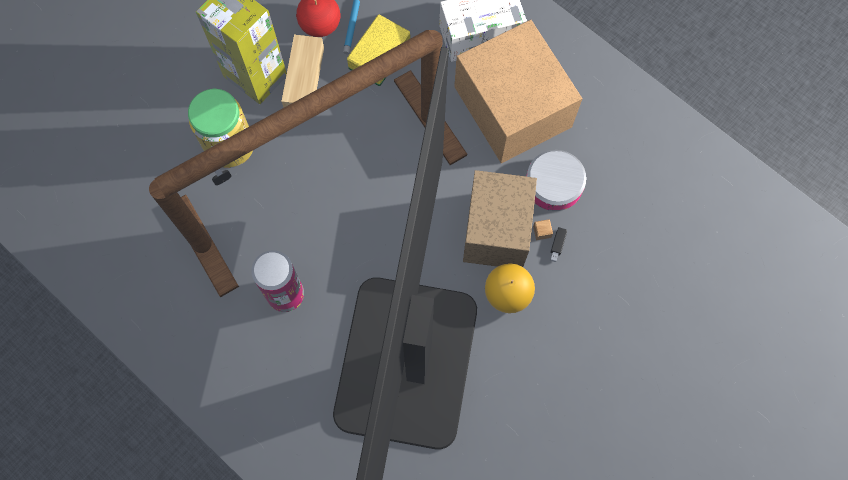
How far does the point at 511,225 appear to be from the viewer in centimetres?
128.6

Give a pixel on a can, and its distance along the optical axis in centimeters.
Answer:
(557, 179), 137.0 centimeters

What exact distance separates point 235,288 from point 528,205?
1.403ft

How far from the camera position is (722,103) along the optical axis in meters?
2.37

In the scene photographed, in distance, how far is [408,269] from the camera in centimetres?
95.2

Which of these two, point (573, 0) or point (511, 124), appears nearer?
point (511, 124)

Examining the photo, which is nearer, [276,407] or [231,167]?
[276,407]

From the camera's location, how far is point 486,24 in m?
1.40

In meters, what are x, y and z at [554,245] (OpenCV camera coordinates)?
(0.186, 0.008, 1.364)

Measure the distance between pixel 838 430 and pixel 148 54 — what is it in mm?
1137

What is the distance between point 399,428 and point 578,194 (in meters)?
0.41

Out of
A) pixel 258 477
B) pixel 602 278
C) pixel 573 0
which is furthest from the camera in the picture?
pixel 573 0

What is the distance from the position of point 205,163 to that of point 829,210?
167.7 cm

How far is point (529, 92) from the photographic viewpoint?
4.394 feet

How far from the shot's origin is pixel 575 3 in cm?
245.1

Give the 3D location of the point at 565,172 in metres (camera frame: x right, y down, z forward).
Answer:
(0.203, -0.097, 1.373)

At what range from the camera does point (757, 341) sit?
4.385 ft

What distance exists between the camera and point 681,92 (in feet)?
7.80

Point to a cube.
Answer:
[543,229]
